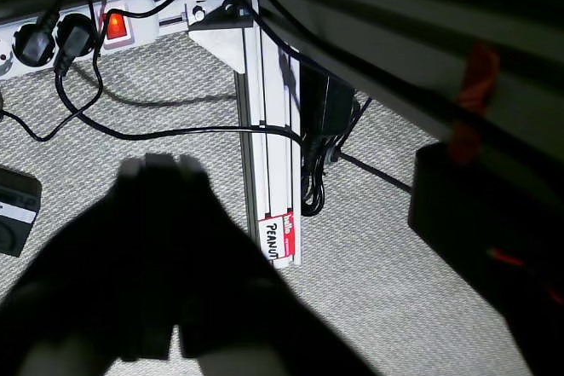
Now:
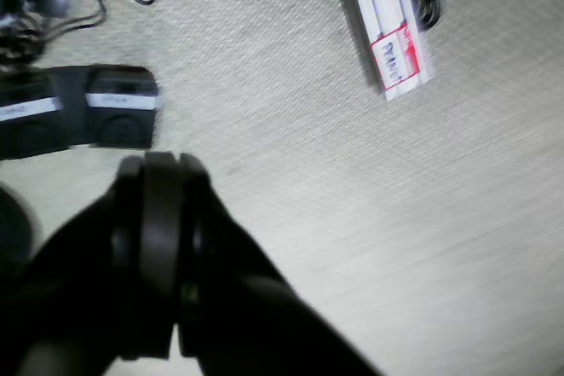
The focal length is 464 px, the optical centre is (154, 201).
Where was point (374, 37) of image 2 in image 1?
[262, 216]
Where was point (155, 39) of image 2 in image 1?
[50, 153]
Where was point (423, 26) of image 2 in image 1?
[307, 213]
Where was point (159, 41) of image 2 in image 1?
[54, 156]
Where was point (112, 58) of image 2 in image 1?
out of view
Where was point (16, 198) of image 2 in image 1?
out of view
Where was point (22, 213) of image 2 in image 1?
out of view
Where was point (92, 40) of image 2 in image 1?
out of view
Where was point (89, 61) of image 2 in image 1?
out of view
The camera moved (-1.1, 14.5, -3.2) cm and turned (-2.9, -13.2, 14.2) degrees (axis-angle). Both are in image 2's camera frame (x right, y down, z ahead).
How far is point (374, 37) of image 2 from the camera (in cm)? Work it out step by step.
Match in image 1: (262, 216)
Lens distortion: small
Without the rotation = (262, 216) rotated by (2.9, 13.2, -14.2) degrees = (380, 150)
Parallax in y = 150 - 37 = 113 px
Pixels from centre = 150 - 201 = -51 px
Depth = (focal length × move down - pixels from centre × move ahead) / parallax = (464 × 14.5 - (-51) × (-3.2)) / 113 = (6728 - 163.2) / 113 = 6564.8 / 113 = 58.1 cm
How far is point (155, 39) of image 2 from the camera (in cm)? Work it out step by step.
Match in image 1: (50, 153)
Lens distortion: small
Without the rotation = (50, 153) rotated by (2.9, 13.2, -14.2) degrees = (146, 144)
Parallax in y = 144 - 39 = 105 px
Pixels from centre = 144 - 201 = -57 px
Depth = (focal length × move down - pixels from centre × move ahead) / parallax = (464 × 14.5 - (-57) × (-3.2)) / 105 = (6728 - 182.4) / 105 = 6545.6 / 105 = 62.3 cm
